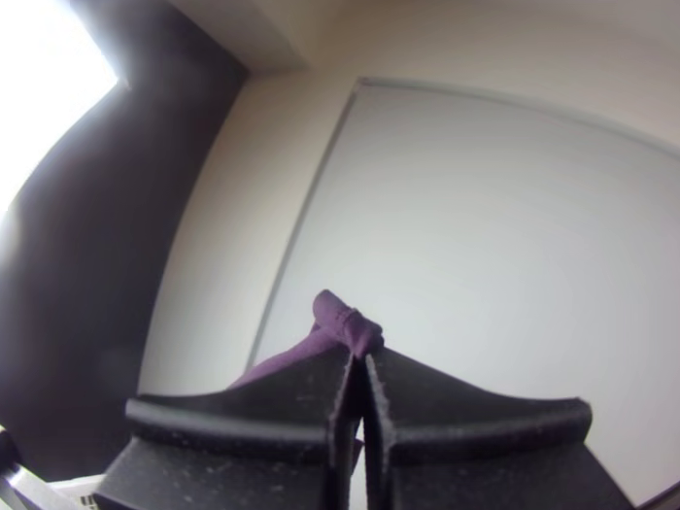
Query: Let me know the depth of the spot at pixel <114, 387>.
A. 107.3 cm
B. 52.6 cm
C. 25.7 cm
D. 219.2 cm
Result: A
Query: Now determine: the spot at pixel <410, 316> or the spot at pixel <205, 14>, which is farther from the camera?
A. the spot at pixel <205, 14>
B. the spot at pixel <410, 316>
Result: A
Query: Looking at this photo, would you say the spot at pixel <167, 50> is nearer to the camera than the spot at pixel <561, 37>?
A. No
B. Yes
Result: A
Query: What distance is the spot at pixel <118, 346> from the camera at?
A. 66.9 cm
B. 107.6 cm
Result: B
